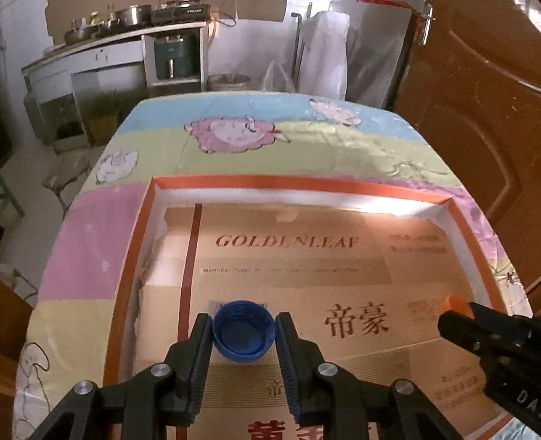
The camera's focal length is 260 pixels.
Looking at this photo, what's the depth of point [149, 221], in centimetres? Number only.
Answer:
17.9
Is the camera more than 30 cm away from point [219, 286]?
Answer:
No.
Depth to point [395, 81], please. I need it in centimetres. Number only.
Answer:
93.6
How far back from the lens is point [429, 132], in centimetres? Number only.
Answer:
73.9
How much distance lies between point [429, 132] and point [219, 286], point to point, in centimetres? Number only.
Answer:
89.9
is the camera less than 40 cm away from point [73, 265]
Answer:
Yes.
